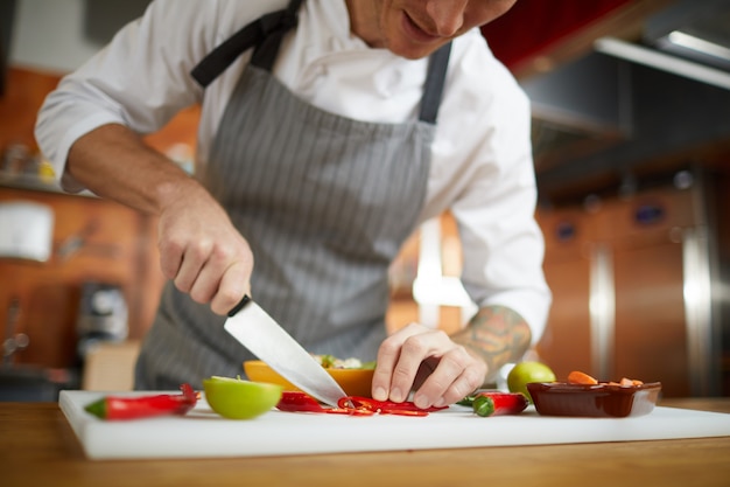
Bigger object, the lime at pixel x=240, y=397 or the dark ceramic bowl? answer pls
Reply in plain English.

I'd go with the dark ceramic bowl.

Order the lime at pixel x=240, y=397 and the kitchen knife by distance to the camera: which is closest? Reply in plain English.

The lime is in front.

